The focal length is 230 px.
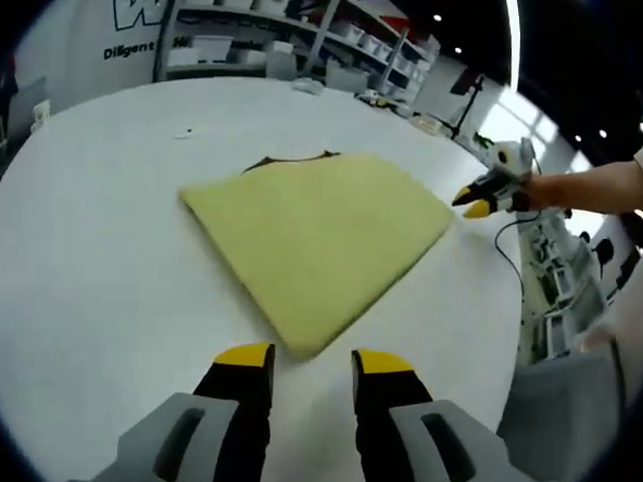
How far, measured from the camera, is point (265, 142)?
343 mm

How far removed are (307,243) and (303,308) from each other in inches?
2.65

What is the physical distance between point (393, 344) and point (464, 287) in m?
0.155

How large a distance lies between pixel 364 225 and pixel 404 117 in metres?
1.289

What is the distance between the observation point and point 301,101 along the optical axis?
0.646 meters

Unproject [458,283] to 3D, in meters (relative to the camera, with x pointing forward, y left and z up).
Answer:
(0.256, -0.178, -0.054)

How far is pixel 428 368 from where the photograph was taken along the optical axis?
0.163 meters

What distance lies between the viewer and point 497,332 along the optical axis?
21.9 cm

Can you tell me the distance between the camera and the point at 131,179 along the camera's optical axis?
0.648 ft

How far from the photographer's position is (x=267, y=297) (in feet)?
0.535

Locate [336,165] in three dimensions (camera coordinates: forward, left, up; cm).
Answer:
(34.8, -2.3, 11.8)

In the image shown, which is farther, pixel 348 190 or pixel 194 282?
pixel 348 190

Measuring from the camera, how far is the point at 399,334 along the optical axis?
17.9 cm

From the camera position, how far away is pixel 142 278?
0.136 m

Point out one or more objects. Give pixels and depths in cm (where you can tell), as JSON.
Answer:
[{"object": "bare forearm", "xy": [589, 188]}, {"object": "garment", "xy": [317, 241], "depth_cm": 22.2}, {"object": "round white table", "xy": [84, 269]}, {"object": "template", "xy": [266, 162], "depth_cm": 29.3}]

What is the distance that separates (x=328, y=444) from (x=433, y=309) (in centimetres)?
16.6

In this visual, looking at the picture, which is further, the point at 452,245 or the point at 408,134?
the point at 408,134

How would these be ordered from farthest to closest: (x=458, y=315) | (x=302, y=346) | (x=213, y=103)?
(x=213, y=103) → (x=458, y=315) → (x=302, y=346)
